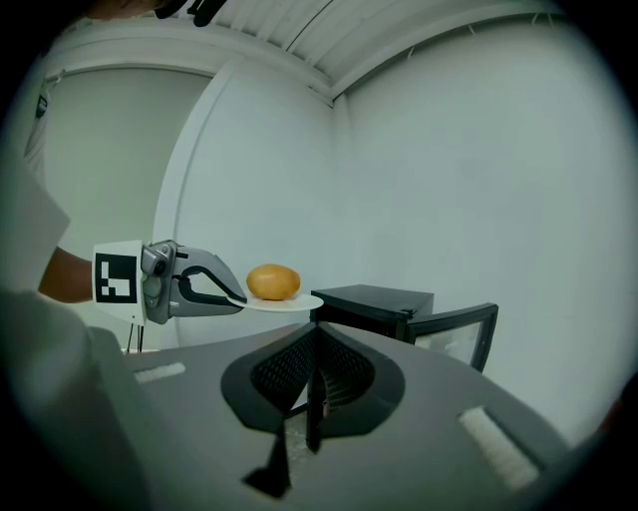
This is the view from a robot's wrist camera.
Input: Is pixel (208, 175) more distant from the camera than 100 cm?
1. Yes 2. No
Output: 2
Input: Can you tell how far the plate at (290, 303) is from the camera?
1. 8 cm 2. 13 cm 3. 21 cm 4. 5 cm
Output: 3
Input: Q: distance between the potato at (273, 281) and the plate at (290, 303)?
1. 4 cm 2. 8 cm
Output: 1
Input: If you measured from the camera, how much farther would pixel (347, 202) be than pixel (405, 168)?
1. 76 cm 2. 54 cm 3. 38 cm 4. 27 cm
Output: 4
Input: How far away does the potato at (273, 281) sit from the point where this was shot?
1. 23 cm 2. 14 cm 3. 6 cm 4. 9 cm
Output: 1
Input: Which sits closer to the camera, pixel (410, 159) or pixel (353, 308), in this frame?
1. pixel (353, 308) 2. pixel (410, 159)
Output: 1
